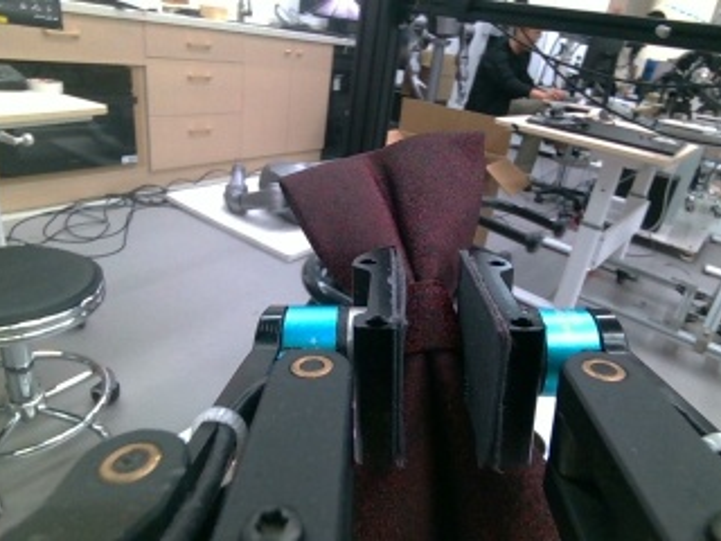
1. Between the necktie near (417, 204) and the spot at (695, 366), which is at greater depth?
the spot at (695, 366)
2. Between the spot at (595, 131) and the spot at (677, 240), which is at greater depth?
the spot at (677, 240)
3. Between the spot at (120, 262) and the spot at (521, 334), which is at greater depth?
the spot at (120, 262)
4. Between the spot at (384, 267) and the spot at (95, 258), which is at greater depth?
the spot at (95, 258)
